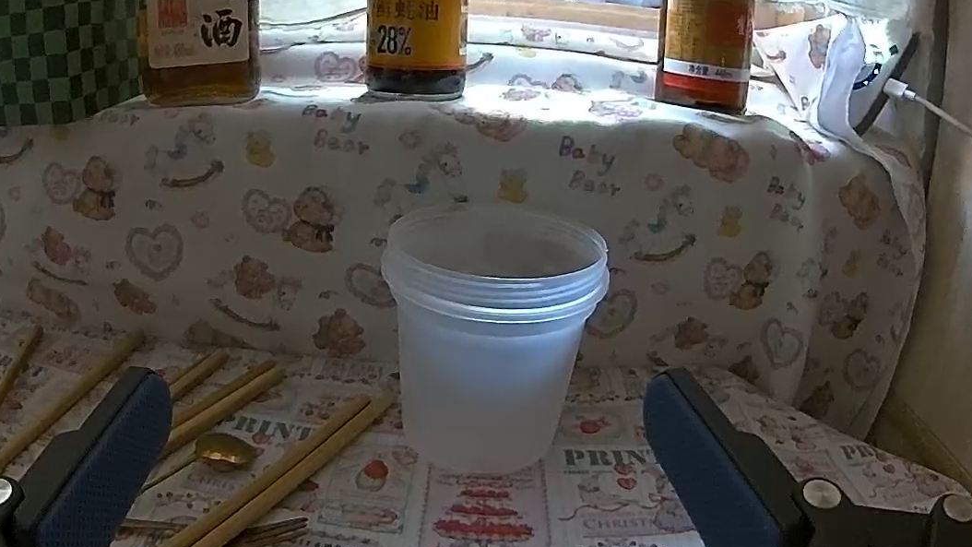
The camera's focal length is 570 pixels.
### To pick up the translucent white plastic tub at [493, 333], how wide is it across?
7.6 cm.

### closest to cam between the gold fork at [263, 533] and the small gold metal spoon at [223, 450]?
The gold fork.

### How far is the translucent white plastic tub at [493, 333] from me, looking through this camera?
20.5 cm.

